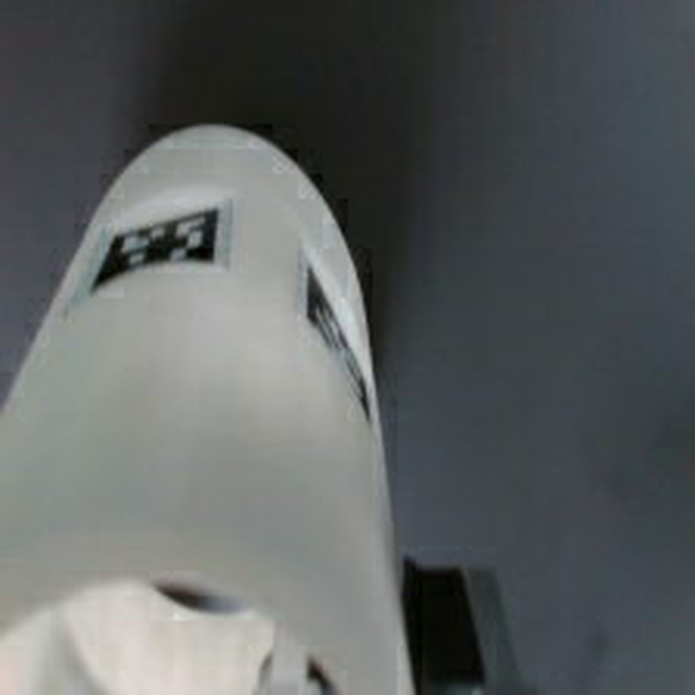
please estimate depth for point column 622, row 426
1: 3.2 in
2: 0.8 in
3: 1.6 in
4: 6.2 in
4

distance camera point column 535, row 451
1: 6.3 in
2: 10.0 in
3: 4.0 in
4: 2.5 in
1

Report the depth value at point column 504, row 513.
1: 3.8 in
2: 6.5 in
2

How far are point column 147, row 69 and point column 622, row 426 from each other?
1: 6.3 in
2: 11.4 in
1

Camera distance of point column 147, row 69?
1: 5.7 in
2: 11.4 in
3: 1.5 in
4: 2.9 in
1

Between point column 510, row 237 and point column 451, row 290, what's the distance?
0.8 in

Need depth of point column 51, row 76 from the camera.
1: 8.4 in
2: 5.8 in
2

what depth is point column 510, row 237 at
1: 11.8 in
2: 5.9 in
2

